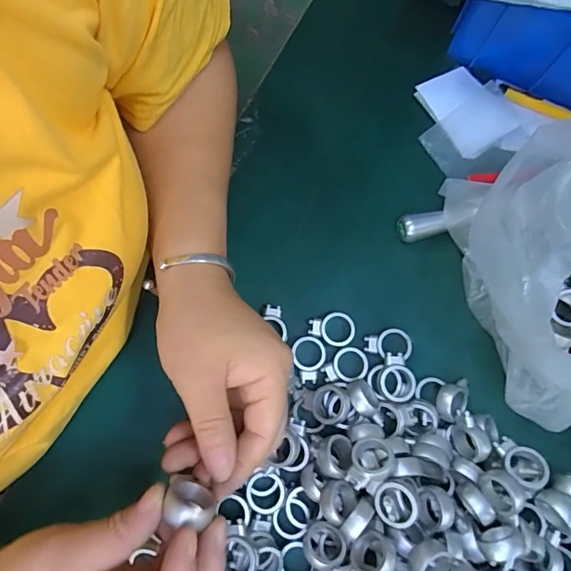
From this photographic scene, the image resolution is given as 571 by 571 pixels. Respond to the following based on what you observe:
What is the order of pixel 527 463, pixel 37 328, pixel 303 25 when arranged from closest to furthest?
1. pixel 37 328
2. pixel 527 463
3. pixel 303 25

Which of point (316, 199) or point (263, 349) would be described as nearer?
point (263, 349)

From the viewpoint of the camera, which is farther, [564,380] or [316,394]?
[316,394]

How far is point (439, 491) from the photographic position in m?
0.287

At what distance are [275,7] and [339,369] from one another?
1.344 meters

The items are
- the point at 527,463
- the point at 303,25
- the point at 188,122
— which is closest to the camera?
the point at 188,122

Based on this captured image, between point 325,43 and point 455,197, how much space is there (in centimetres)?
19.1

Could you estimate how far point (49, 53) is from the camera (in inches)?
6.19

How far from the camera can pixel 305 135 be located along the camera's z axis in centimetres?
38.7

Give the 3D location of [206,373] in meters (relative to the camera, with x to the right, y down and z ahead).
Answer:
(-0.040, 0.044, 0.219)

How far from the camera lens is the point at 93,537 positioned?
0.680 ft

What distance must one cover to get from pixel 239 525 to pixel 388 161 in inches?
11.87

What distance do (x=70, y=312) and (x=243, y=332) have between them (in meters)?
0.090

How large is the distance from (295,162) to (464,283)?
0.557 ft

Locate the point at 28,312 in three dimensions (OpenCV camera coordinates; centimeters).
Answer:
(-12.6, 1.3, 20.8)

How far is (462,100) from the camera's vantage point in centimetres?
37.8

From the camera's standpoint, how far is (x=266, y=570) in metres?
0.291

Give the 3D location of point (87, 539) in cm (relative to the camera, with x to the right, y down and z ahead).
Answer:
(-9.5, 12.1, 20.7)

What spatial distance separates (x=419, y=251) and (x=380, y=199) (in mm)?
54

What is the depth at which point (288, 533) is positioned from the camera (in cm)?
29.9

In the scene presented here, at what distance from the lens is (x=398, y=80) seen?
398 mm

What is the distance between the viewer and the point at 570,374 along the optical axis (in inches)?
8.60

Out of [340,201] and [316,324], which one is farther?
[340,201]
